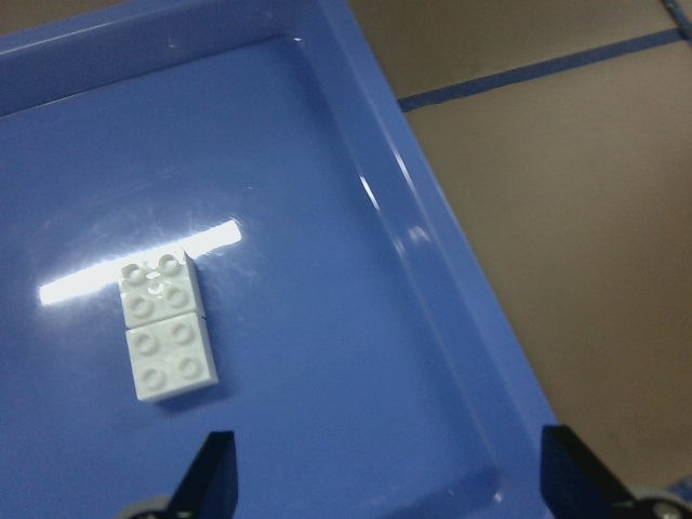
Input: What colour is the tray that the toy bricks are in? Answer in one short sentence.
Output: The tray is blue.
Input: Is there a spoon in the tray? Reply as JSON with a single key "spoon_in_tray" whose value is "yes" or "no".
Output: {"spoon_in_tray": "no"}
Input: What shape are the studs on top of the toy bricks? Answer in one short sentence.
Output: The studs are round.
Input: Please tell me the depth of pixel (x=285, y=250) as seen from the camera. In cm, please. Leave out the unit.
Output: 26.3
